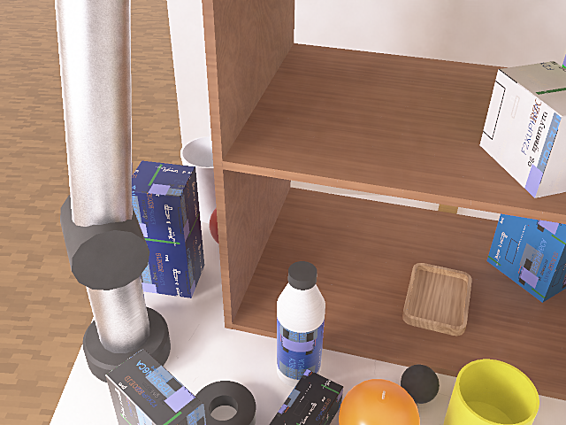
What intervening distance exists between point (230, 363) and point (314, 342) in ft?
0.416

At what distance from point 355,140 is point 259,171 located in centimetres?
11.3

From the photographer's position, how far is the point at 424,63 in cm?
81.8

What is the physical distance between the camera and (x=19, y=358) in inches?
61.84

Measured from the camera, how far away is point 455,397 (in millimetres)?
643

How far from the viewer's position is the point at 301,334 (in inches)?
26.29

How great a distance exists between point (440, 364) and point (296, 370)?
17.6 centimetres

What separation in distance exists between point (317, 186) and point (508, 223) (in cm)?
60.5

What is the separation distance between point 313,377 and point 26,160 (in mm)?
1887

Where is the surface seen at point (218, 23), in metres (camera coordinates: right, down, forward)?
(-0.057, -0.169, 0.555)

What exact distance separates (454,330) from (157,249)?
1.259 ft

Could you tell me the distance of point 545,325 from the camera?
0.793m

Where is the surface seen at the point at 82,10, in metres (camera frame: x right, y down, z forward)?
(-0.155, -0.156, 0.480)

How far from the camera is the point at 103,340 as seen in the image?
71.4 centimetres

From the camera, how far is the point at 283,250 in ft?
2.946

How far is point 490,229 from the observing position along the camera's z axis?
0.939 metres

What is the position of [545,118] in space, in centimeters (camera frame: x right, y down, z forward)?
(23.3, -8.4, 55.5)

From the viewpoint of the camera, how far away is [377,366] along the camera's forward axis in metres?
0.752
